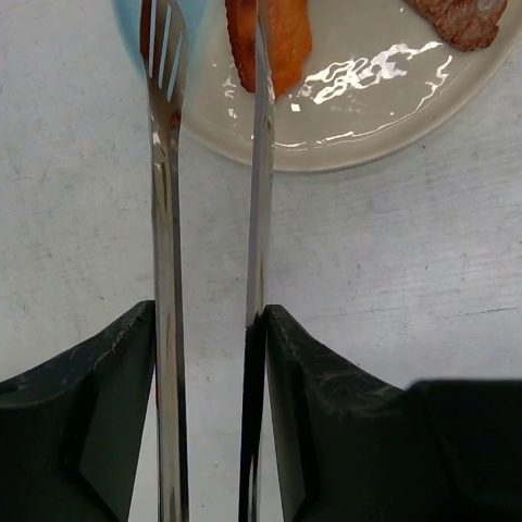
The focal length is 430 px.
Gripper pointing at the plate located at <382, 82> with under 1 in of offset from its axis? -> no
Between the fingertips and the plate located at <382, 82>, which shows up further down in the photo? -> the fingertips
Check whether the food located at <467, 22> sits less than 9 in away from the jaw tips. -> yes
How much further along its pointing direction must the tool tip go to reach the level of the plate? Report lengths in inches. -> about 4.7 in
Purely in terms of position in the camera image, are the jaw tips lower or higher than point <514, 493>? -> higher
